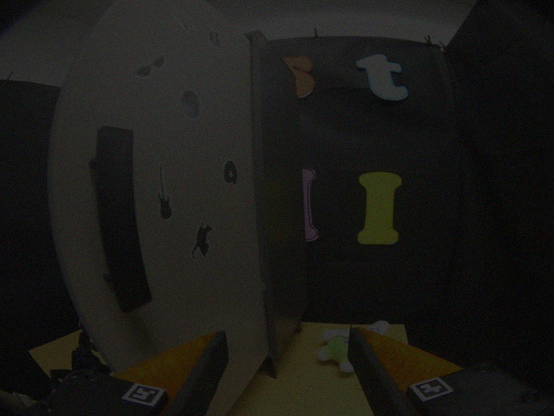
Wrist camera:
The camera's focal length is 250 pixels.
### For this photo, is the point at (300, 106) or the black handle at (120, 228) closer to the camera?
the black handle at (120, 228)

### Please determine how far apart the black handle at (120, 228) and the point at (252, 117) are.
34.5 cm

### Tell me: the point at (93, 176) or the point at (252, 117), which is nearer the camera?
the point at (93, 176)

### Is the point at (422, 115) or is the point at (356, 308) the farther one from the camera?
the point at (356, 308)

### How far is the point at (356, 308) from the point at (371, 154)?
67.9 cm

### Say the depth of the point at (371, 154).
81.9 cm

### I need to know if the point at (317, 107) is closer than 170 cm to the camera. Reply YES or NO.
YES

